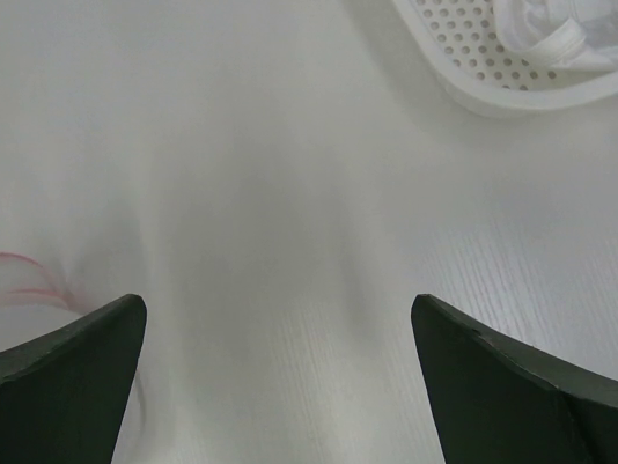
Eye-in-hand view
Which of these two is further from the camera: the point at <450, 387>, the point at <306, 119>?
point at <306, 119>
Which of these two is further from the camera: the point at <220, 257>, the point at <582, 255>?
point at <220, 257>
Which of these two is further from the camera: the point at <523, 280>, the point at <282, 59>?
point at <282, 59>
